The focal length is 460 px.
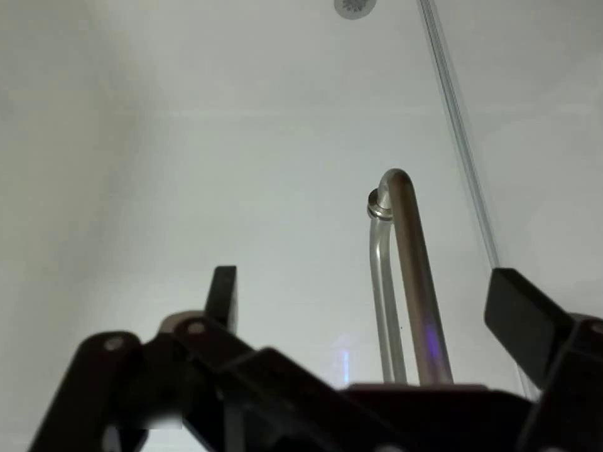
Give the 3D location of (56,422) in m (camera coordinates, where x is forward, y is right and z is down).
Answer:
(0.082, -0.045, 0.036)

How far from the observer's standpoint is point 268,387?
3.41 inches

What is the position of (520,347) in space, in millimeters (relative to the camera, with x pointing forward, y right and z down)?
(143, 66, 37)

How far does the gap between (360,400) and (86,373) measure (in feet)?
0.188

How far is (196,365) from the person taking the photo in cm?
10.5

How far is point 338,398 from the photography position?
0.277 feet

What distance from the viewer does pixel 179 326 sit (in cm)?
11.4

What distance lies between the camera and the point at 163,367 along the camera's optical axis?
0.110 metres

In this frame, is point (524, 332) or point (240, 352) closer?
point (240, 352)

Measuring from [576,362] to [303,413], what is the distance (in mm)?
59

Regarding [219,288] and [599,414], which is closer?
[599,414]

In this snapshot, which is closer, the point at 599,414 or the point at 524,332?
the point at 599,414

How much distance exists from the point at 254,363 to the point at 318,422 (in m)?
0.021

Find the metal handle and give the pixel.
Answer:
(423, 295)

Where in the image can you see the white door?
[267,220]

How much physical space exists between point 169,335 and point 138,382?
0.014 meters

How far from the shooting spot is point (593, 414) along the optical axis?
82mm

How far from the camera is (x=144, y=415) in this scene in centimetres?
11.0

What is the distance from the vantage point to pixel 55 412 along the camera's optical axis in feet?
0.276
